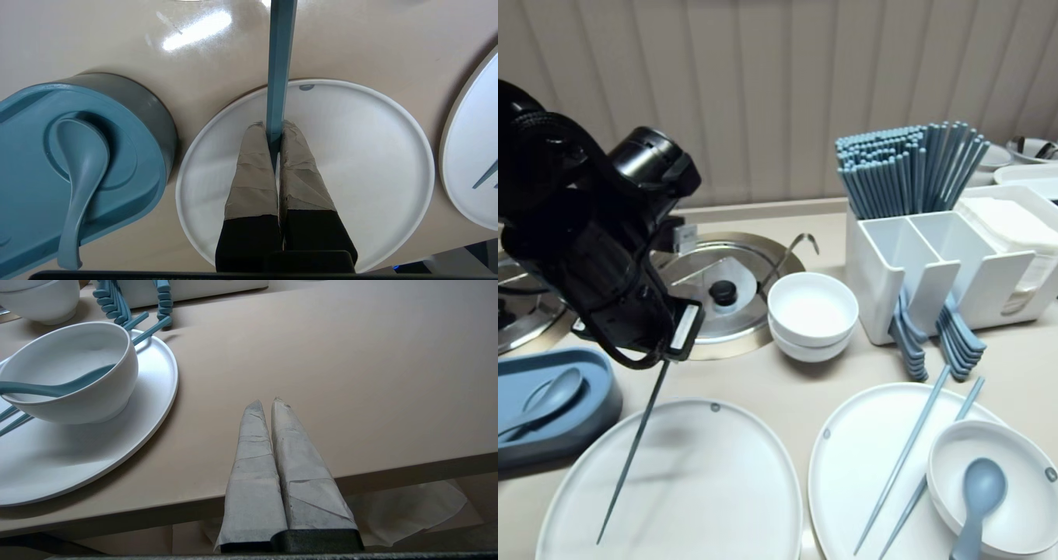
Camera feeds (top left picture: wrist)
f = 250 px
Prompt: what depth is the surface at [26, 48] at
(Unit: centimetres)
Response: About 19.2 cm from the camera.

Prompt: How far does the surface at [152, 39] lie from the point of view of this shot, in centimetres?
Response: Close to 18.9 cm.

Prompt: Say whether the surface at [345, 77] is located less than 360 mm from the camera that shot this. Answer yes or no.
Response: yes

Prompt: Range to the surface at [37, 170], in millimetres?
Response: 216 mm from the camera.

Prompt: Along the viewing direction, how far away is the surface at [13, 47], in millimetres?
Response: Somewhere near 192 mm.

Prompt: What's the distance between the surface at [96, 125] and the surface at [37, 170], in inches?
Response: Close to 3.1 in.

